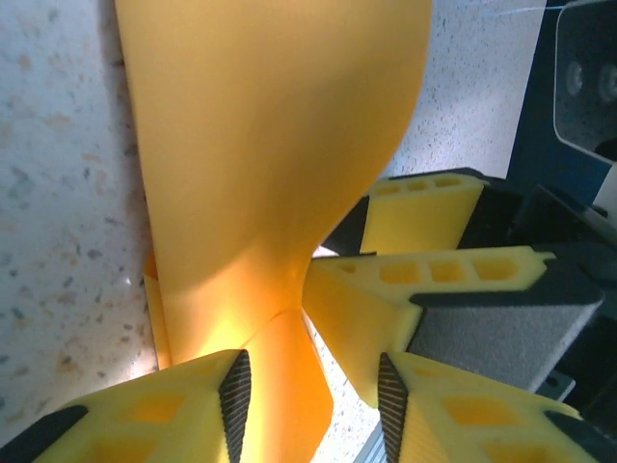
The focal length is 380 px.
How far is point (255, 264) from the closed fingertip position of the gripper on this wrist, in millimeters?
35

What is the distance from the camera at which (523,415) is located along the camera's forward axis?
0.06 m

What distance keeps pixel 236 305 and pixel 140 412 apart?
0.05 meters

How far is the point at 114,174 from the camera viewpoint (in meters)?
0.08

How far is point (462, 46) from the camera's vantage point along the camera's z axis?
24.3 cm

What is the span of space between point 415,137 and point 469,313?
152 millimetres

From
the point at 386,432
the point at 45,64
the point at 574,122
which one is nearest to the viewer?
the point at 45,64

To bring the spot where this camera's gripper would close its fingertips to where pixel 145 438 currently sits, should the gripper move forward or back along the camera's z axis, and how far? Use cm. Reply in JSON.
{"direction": "back", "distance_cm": 3.7}

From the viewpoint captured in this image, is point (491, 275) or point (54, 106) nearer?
point (54, 106)

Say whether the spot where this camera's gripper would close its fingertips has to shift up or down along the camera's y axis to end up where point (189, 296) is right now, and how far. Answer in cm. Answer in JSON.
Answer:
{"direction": "up", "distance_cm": 1.7}

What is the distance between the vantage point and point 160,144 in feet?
0.27

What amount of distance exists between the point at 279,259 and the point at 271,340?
28 millimetres

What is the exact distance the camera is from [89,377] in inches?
3.32

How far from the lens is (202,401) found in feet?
0.21

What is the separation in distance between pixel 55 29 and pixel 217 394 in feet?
0.23

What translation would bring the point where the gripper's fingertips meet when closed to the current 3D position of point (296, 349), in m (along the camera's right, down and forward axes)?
(-0.006, 0.008, 0.041)

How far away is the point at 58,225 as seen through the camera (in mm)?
71

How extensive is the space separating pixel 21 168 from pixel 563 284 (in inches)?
4.38

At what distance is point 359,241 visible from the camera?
0.492ft

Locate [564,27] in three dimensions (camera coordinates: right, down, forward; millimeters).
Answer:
(76, -60, 110)

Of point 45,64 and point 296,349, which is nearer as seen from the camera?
point 45,64

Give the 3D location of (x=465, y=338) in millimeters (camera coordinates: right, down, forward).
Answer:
(36, 24, 85)

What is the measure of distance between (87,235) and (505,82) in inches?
16.92

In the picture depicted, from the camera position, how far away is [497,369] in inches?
3.46

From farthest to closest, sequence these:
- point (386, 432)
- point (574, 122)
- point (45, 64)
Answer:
point (574, 122)
point (386, 432)
point (45, 64)

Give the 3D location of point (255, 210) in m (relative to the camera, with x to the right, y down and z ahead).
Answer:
(-0.015, -0.006, 0.106)

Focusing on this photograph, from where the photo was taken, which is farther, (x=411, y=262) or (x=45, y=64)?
(x=411, y=262)
